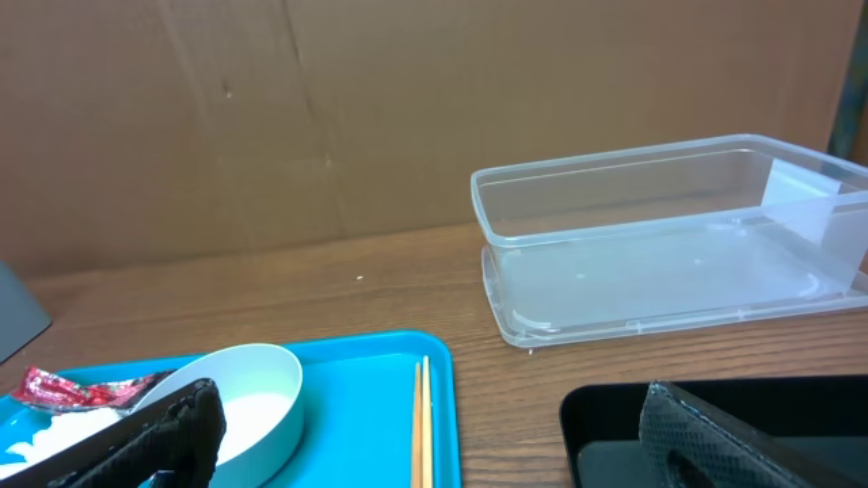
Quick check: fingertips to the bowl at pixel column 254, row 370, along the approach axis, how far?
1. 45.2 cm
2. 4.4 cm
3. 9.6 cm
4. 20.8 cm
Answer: 4
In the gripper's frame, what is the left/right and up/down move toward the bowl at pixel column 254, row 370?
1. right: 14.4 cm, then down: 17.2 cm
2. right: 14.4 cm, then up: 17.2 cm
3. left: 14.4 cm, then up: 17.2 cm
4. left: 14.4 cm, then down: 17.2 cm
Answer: 4
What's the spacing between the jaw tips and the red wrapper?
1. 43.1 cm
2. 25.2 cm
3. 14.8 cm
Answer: 1
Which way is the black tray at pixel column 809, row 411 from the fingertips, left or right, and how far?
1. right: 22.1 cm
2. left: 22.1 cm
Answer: 1
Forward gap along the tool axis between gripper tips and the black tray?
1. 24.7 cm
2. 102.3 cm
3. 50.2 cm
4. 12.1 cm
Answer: 4
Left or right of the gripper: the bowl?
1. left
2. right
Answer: 1
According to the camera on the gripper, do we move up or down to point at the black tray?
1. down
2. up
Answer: 1
